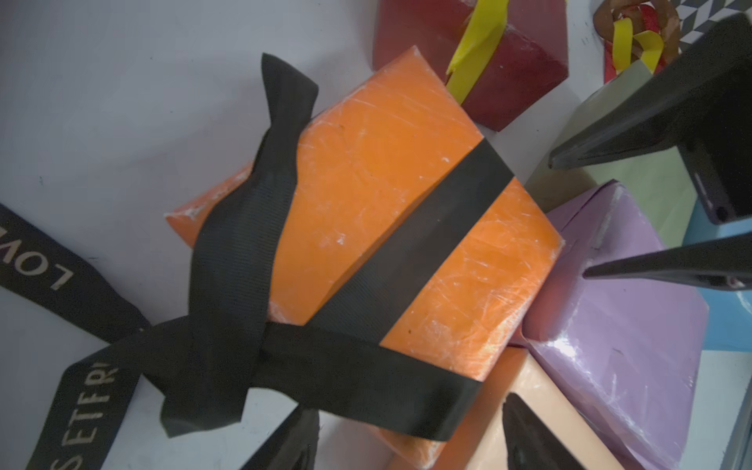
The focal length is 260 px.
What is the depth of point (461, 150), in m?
0.136
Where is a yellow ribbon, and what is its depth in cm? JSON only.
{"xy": [487, 26], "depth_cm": 16.8}
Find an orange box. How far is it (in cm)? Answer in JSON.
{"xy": [385, 144], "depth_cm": 12.2}
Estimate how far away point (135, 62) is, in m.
0.163
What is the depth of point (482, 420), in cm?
14.1
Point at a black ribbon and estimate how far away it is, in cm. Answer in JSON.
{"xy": [239, 355], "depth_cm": 9.6}
